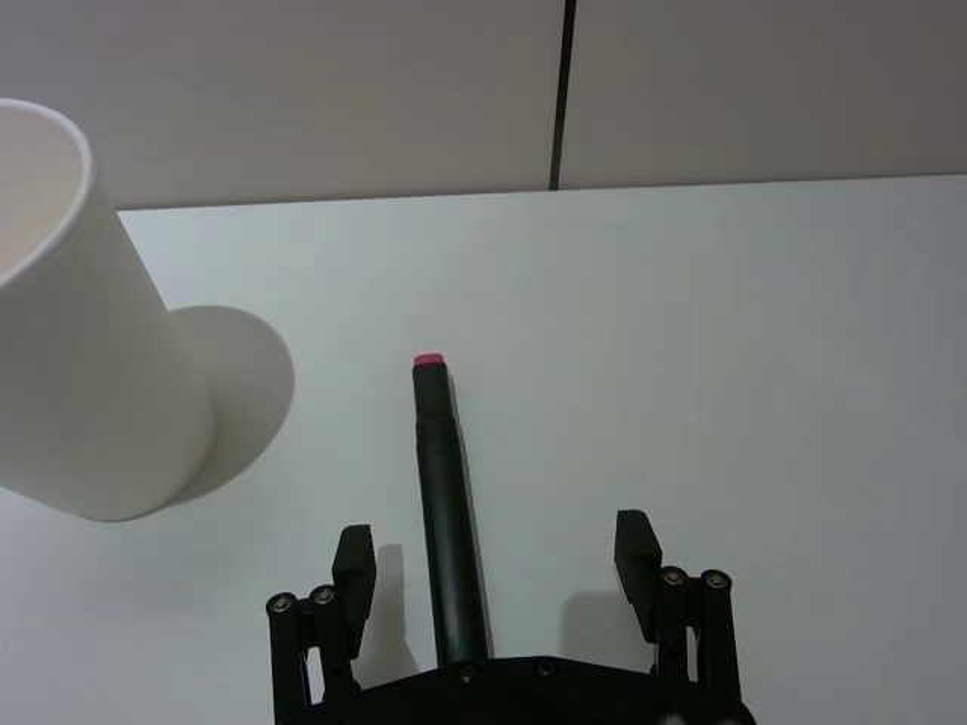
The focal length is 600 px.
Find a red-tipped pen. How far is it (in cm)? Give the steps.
Position in the image: (441, 484)
Edges: (424, 510), (469, 506)
Span in pixels = √((469 − 424)² + (510 − 506)²) = 45 px
Actual span ≈ 1.4 cm
Distance from the camera = focal length × actual span / span in pixels = 600 × 1.4 / 45 = 18.7 cm
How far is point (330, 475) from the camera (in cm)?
21.0
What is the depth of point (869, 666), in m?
0.175
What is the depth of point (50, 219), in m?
0.173
